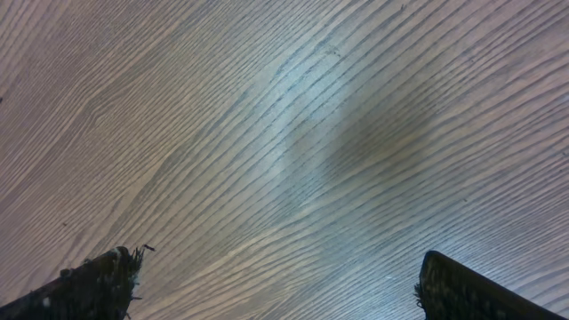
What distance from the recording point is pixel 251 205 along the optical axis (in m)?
0.29

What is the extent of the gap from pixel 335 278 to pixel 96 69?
1.078ft

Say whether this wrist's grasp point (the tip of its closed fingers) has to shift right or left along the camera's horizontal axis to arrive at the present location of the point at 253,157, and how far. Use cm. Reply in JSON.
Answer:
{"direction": "left", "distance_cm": 2.7}

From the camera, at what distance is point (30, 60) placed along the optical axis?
0.32m

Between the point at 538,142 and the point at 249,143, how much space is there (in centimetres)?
24.5

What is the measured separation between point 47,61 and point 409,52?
1.216ft

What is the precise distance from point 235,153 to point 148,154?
0.10 meters

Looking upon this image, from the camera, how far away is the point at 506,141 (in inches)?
9.30

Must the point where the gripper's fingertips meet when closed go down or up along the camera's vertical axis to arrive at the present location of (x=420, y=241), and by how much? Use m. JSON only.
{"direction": "down", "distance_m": 0.041}

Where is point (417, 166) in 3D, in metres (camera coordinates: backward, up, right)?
(-0.253, -0.007, 0.119)

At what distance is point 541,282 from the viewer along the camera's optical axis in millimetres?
249

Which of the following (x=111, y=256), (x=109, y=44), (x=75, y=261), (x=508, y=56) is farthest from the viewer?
(x=75, y=261)

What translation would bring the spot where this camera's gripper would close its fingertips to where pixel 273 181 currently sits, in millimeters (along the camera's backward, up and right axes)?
(-188, 12, -8)

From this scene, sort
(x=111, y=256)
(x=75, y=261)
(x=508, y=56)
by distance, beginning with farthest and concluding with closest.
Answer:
1. (x=75, y=261)
2. (x=508, y=56)
3. (x=111, y=256)

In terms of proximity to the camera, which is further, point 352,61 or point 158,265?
point 158,265

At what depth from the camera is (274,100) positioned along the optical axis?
26.9cm

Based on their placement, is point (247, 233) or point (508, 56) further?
point (247, 233)

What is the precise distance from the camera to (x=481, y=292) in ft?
0.23

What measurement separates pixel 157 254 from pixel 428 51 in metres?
0.34

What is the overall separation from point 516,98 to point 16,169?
527 mm

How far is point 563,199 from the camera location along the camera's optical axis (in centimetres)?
23.5

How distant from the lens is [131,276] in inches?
3.62

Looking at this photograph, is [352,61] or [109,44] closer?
[352,61]

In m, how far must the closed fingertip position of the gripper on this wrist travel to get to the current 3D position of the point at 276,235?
0.20

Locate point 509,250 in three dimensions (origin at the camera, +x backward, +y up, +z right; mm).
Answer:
(-250, -80, 199)

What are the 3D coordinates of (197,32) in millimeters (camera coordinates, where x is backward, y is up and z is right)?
(-273, 120, -80)

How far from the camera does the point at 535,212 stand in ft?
0.79
